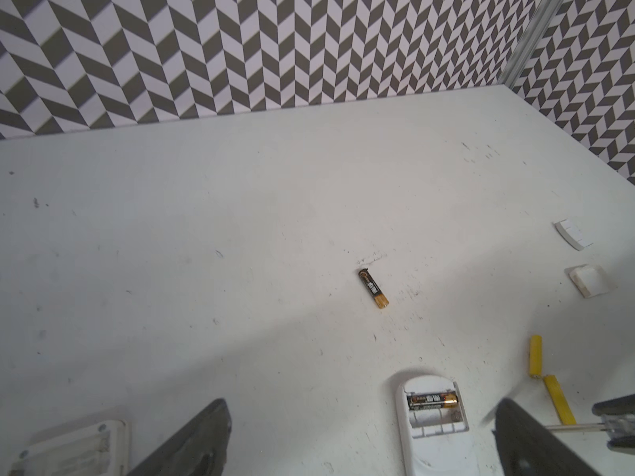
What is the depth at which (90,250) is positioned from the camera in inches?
10.97

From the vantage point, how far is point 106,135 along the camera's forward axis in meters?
0.38

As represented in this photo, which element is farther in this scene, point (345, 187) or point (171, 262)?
point (345, 187)

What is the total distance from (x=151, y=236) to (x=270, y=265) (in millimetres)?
120

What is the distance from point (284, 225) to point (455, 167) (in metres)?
0.29

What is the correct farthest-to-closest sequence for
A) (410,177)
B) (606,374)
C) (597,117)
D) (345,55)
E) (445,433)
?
1. (597,117)
2. (345,55)
3. (410,177)
4. (606,374)
5. (445,433)

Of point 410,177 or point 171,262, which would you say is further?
point 410,177

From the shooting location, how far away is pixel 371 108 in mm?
494

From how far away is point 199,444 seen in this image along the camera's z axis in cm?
7.8

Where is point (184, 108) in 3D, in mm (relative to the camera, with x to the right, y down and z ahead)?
(-184, -171, 428)

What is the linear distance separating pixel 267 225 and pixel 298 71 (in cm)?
28.0

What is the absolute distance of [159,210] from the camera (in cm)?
31.3

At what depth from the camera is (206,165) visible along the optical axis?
362 millimetres

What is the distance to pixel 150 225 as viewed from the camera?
30.1 cm

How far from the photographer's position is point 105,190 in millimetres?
324

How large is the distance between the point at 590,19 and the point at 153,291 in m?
0.89

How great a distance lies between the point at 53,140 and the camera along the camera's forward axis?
362mm

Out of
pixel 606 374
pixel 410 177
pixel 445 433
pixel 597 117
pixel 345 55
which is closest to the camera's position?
pixel 445 433

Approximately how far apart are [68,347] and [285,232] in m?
0.19

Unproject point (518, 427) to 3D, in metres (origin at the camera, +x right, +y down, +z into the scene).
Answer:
(0.058, 0.051, 0.067)

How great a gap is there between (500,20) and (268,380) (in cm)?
76.0

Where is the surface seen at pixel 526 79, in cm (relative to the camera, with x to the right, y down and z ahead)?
(53.4, -38.0, 64.1)

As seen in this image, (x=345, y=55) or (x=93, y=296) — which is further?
(x=345, y=55)
